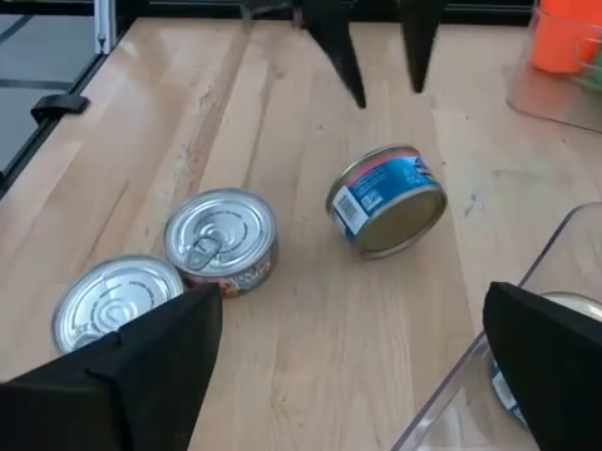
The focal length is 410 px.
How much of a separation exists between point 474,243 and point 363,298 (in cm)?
11.0

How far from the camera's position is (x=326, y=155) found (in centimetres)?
40.9

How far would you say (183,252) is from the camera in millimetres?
298

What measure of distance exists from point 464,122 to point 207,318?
1.382 feet

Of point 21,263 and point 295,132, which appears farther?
point 295,132

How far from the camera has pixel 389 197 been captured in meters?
0.273

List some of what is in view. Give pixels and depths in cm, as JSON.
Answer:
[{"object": "table", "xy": [355, 375], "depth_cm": 26.8}]

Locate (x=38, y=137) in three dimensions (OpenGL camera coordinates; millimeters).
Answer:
(-283, 95, -442)

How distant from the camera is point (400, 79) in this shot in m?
0.496

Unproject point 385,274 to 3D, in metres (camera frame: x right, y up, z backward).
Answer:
(0.067, -0.039, -0.318)

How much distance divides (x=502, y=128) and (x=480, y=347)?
261 millimetres

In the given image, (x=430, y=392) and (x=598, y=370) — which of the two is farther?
(x=430, y=392)

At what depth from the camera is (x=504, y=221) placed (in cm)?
34.9

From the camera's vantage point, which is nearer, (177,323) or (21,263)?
(177,323)

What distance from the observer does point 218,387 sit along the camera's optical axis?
26.7 centimetres

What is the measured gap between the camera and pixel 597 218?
348 mm

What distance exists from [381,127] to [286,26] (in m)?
0.262

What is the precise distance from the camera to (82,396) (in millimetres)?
53
